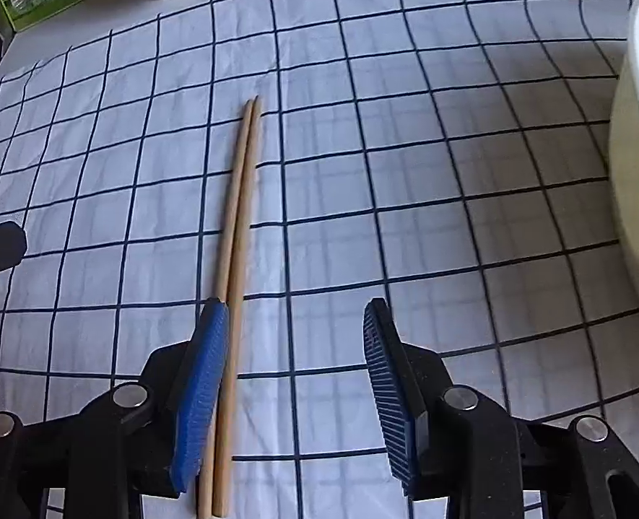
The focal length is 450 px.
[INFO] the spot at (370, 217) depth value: 22.6 centimeters
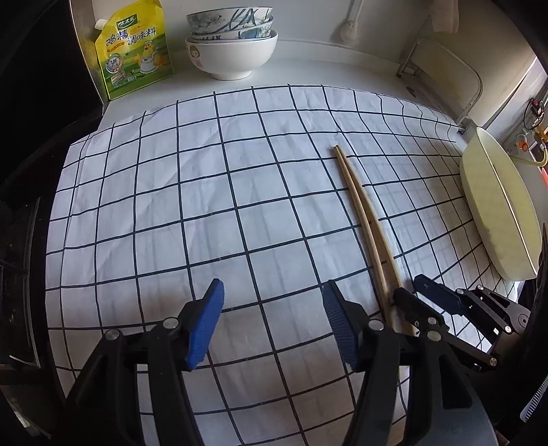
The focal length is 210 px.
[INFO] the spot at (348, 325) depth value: 7.9 centimeters
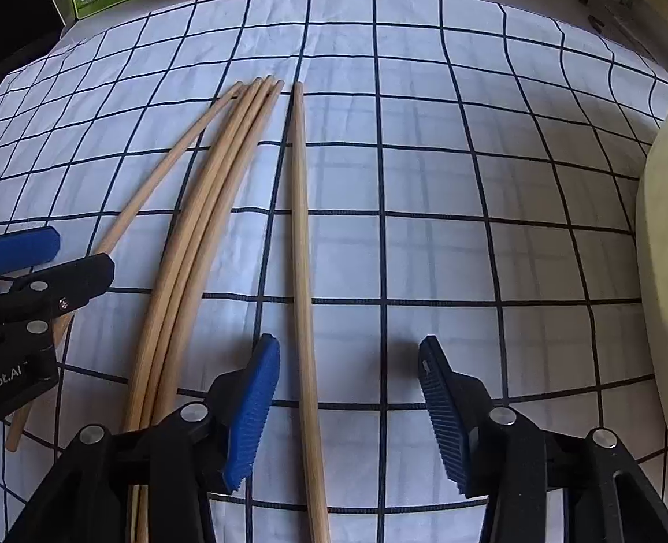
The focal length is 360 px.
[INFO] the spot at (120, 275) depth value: 14.0 centimeters
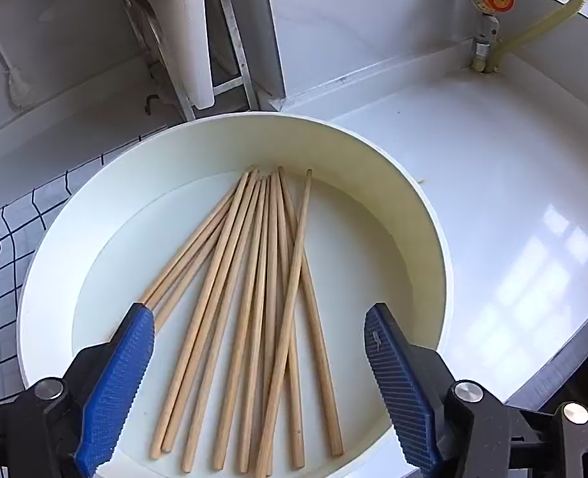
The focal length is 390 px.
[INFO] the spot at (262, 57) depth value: 36.5 centimeters
